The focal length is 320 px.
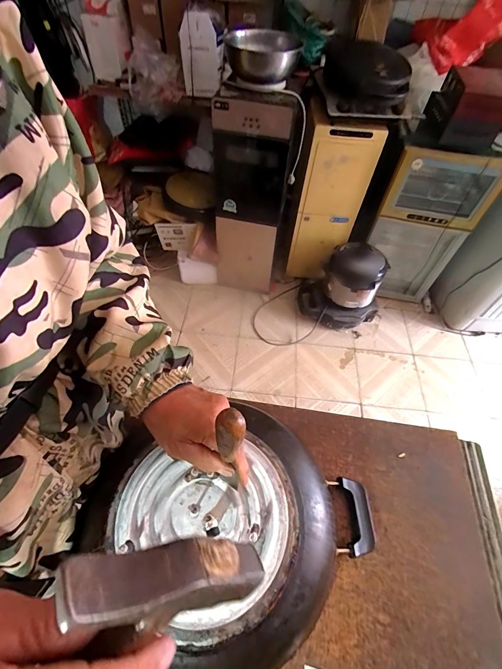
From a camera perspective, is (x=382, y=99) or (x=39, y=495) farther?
(x=382, y=99)

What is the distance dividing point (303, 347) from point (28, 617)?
1.576 m

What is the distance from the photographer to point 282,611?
34.5cm

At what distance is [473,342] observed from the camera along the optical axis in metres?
1.731

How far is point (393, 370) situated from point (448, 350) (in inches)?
13.56

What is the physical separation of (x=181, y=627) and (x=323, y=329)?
1485mm

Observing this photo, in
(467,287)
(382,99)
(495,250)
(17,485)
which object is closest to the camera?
(17,485)

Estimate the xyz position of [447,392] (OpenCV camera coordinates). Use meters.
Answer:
(0.968, 0.285, 1.592)

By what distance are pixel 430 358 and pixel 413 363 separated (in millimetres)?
102

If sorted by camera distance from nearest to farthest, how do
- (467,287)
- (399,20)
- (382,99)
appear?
(382,99) → (399,20) → (467,287)

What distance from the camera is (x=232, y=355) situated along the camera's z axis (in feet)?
5.526

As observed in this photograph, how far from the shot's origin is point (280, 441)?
448mm

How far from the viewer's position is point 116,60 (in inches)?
60.03

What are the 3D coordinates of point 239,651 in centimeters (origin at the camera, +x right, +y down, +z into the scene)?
(-1.2, 32.5, 33.1)

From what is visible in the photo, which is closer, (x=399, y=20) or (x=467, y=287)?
(x=399, y=20)

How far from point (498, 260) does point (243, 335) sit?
3.973 ft

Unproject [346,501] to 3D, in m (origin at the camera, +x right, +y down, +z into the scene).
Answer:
(0.153, 0.269, 0.519)

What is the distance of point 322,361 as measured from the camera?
164.6 cm

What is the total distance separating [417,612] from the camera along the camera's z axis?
454 mm

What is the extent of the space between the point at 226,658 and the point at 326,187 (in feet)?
4.977

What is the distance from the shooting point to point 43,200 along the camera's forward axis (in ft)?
0.778

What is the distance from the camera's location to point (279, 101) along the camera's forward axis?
104.8 centimetres

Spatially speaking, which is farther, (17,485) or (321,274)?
(321,274)
